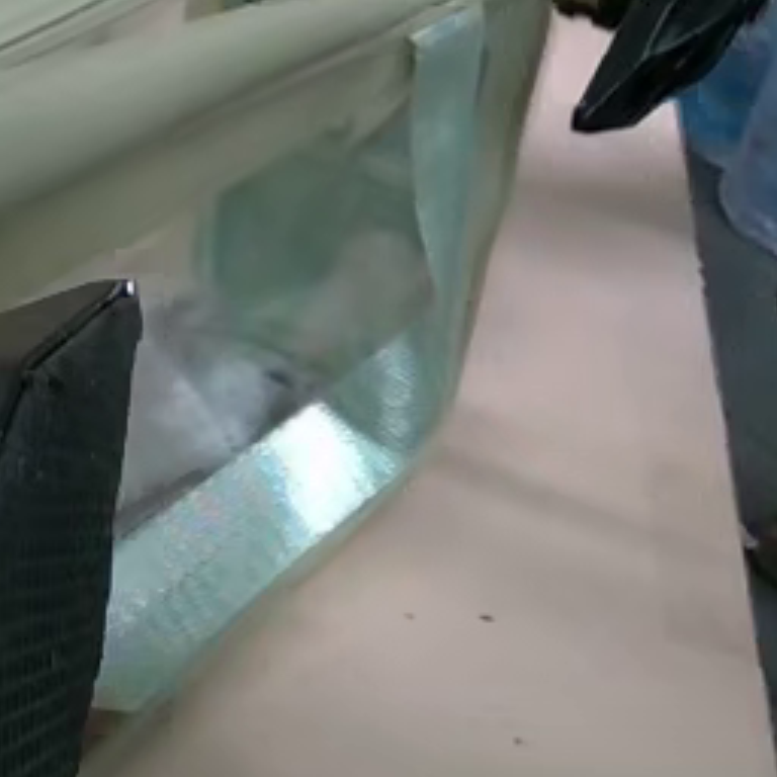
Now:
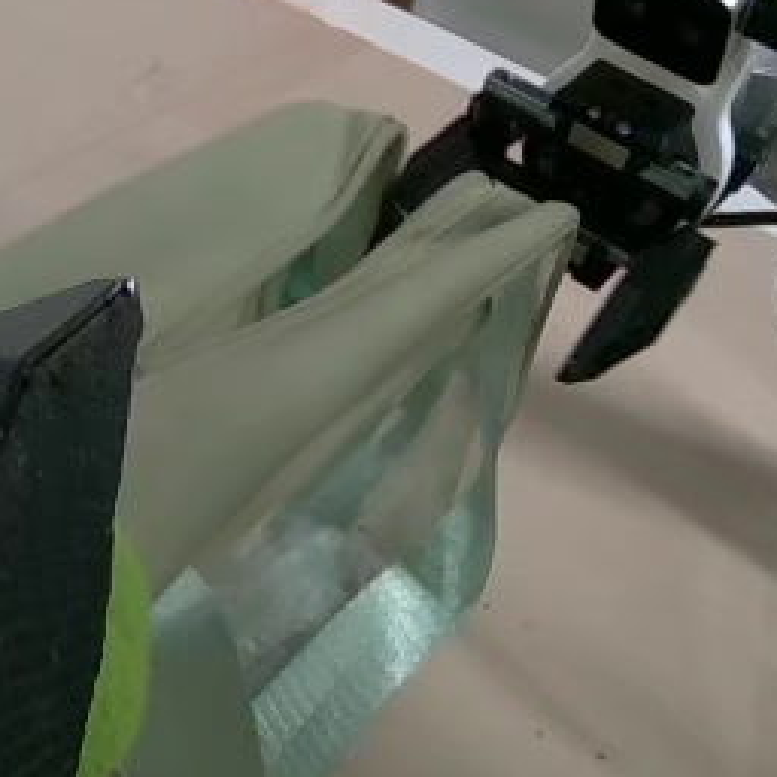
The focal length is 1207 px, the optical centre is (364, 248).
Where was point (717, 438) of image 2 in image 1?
[551, 200]
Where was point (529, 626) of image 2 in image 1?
[396, 493]
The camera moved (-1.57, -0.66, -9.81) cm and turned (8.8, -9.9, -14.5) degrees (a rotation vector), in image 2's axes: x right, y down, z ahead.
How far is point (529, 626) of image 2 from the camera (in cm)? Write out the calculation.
In image 1: (396, 493)
Lens distortion: small
Without the rotation = (396, 493) rotated by (-8.8, 9.9, 14.5) degrees = (521, 725)
Disparity in y = 725 - 626 = 99 px
Pixels from centre = 725 - 248 = 477 px
Depth = (focal length * move down - pixels from centre * move ahead) / disparity = (1207 * (-0.66) - 477 * (-9.81)) / 99 = (-796.62 - (-4679.37)) / 99 = 3882.75 / 99 = 39.2 cm
